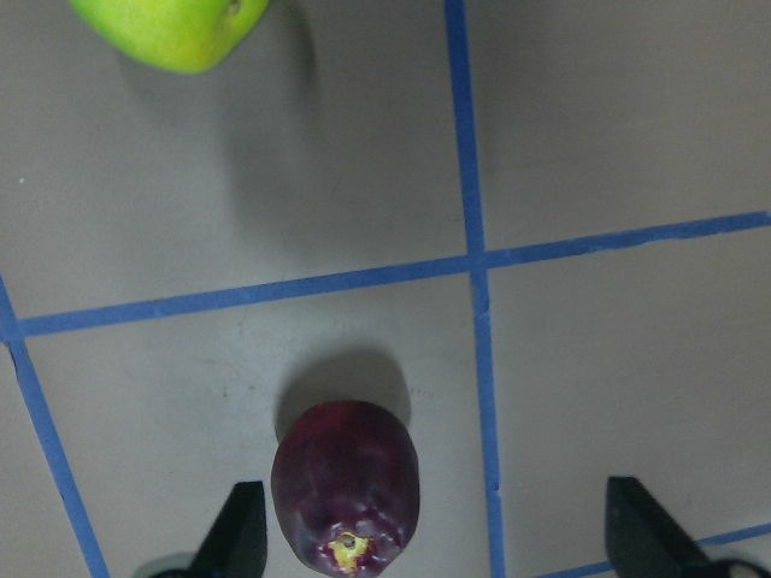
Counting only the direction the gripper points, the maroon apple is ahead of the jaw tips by 9.2 cm.
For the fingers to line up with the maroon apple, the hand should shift 3.4 cm left.
